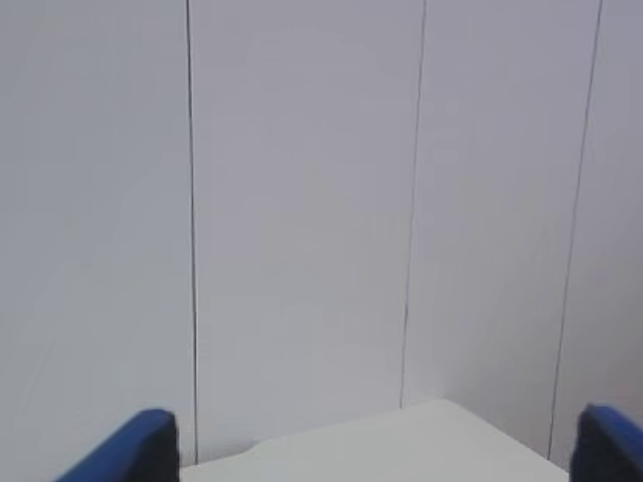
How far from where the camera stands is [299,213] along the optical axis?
3.977 feet

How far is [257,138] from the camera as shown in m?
1.15

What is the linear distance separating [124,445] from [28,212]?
0.99m

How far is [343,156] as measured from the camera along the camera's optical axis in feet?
4.02

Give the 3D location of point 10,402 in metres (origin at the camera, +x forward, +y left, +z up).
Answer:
(1.081, 0.431, -0.225)

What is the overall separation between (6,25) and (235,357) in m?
0.57

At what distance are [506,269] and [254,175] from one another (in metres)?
0.56

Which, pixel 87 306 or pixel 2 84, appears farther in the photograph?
pixel 87 306

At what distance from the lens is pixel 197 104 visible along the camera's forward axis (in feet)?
3.59

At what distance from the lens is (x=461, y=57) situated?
127.8 centimetres

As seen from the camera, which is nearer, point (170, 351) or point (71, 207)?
point (71, 207)

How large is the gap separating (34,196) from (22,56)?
178 mm

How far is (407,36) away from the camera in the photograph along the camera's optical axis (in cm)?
122.0

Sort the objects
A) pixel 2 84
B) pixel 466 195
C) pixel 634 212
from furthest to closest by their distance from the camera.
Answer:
1. pixel 634 212
2. pixel 466 195
3. pixel 2 84

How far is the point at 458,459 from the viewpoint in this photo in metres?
1.24

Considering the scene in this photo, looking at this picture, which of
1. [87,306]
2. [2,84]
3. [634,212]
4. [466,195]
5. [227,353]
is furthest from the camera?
[634,212]

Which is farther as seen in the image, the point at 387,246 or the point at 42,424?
the point at 387,246

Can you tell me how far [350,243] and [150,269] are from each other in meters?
0.33

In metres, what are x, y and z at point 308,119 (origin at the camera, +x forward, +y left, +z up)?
(1.180, 0.020, 0.187)

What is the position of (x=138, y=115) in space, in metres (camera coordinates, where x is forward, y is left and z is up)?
(1.060, 0.249, 0.171)

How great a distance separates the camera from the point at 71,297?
42.60 inches

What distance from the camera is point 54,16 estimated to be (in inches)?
38.69

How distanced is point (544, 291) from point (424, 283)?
30.6cm
